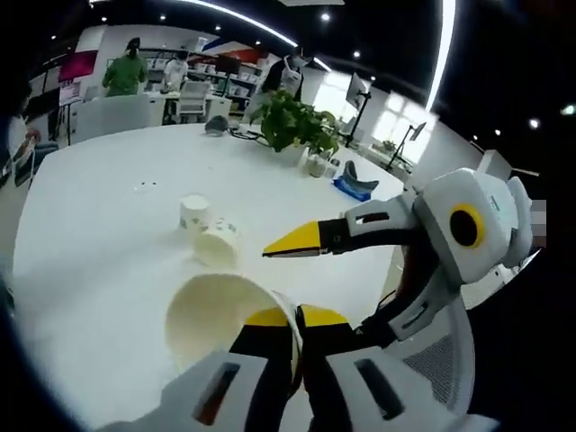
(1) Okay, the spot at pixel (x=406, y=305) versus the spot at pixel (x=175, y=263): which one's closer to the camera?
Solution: The spot at pixel (x=406, y=305)
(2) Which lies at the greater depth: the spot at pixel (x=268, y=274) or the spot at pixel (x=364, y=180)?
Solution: The spot at pixel (x=364, y=180)
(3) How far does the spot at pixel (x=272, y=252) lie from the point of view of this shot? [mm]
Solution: ~150 mm
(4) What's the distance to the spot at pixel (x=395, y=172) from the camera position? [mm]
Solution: ~2874 mm
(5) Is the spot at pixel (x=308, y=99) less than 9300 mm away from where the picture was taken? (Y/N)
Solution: Y
